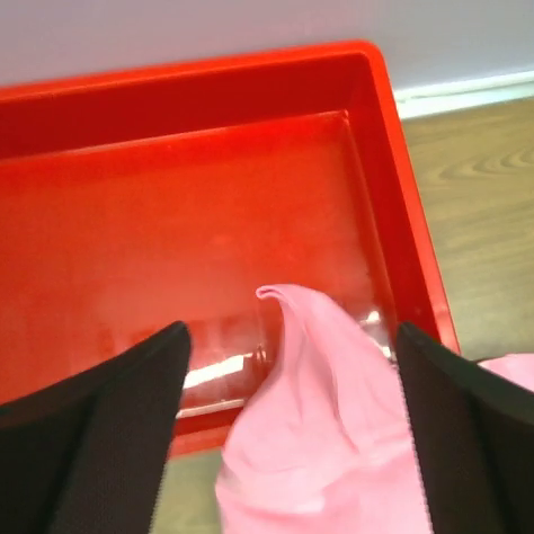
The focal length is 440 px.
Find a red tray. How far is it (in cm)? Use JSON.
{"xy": [127, 203], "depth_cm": 39.5}
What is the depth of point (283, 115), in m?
0.412
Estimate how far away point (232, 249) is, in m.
0.393
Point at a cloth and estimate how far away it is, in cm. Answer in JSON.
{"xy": [320, 462], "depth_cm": 30.9}
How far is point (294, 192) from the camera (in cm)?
40.7
